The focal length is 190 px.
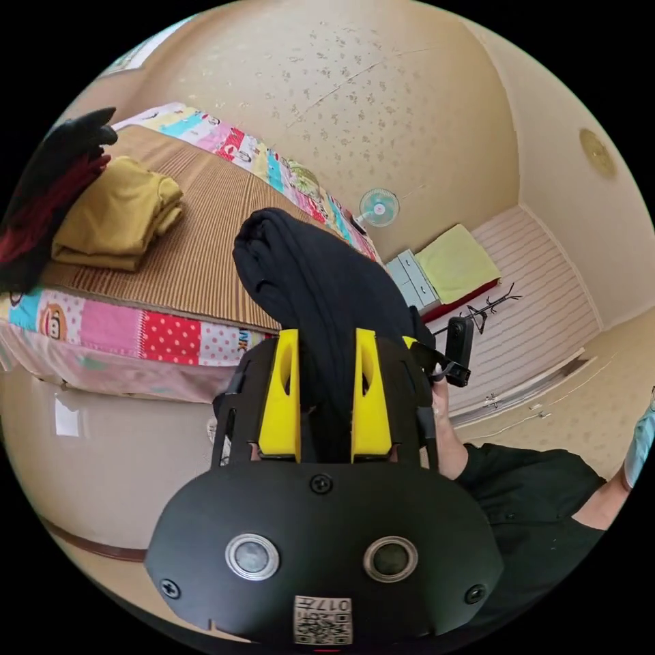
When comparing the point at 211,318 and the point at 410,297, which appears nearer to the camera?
the point at 211,318

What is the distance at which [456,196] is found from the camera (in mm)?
1731

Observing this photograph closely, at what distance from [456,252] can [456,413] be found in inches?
81.44

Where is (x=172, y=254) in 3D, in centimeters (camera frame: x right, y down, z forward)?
(-35.3, -18.1, 31.8)

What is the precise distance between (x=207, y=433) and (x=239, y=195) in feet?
3.259

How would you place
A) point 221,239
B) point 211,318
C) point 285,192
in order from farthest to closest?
point 285,192 → point 221,239 → point 211,318

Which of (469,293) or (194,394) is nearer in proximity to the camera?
(194,394)

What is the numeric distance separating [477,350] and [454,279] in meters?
1.000

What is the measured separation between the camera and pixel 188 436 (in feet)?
2.034

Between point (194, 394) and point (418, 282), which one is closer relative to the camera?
point (194, 394)

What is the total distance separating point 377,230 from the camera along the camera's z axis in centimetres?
214.9

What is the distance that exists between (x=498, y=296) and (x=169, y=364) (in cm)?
311.1

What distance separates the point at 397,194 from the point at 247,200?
1.837 metres

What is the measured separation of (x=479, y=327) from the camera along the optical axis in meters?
2.117

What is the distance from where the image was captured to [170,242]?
1.049 ft

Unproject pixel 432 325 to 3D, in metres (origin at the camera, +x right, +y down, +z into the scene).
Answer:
(1.492, -0.151, 2.588)

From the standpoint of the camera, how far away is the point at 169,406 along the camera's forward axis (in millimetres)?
611

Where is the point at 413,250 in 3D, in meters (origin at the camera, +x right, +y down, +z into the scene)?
(1.240, -1.279, 2.564)

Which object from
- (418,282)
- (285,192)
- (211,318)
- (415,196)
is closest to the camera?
(211,318)

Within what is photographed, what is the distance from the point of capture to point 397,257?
8.436 feet

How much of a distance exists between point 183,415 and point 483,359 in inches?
119.25

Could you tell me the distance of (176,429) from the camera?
0.596 metres

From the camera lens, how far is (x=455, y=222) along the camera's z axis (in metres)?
2.119
